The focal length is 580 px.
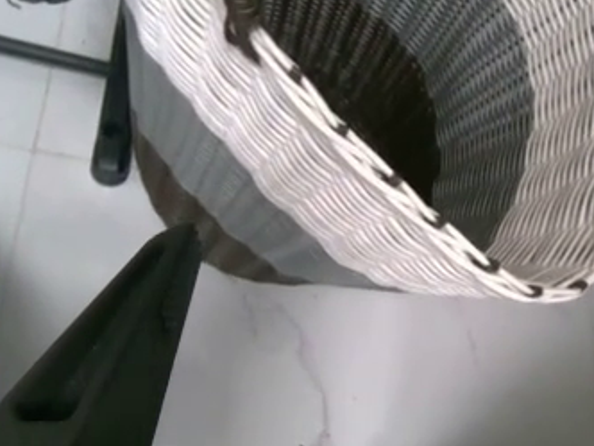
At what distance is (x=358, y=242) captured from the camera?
38.8 centimetres

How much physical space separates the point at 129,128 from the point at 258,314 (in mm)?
266

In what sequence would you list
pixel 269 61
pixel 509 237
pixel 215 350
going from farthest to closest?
pixel 215 350
pixel 509 237
pixel 269 61

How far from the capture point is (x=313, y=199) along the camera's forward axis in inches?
14.97

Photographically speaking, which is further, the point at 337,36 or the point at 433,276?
the point at 337,36

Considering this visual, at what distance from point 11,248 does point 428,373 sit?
52.8cm

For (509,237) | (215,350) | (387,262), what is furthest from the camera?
(215,350)

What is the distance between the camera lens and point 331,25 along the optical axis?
72.8 centimetres

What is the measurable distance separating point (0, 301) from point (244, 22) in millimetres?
491

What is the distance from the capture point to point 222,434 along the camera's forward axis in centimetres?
67.5

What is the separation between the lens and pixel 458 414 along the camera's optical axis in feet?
2.52

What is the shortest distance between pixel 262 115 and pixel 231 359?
418 mm

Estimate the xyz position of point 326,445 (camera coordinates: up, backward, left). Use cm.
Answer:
(-27.6, -70.5, -3.8)

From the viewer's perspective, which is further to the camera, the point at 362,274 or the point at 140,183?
the point at 140,183

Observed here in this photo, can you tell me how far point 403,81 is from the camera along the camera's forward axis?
70.8 centimetres

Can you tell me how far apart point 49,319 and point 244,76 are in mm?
442

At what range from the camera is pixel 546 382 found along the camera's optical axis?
2.710ft

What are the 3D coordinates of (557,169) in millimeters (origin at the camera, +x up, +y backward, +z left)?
(44, -451, -212)

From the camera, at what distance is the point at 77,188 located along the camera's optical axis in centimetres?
70.6

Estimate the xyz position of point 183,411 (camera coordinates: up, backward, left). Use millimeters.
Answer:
(-215, -671, 127)

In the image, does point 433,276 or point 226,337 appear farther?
point 226,337

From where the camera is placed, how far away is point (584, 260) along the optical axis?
35.6cm

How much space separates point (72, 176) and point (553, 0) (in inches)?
21.45
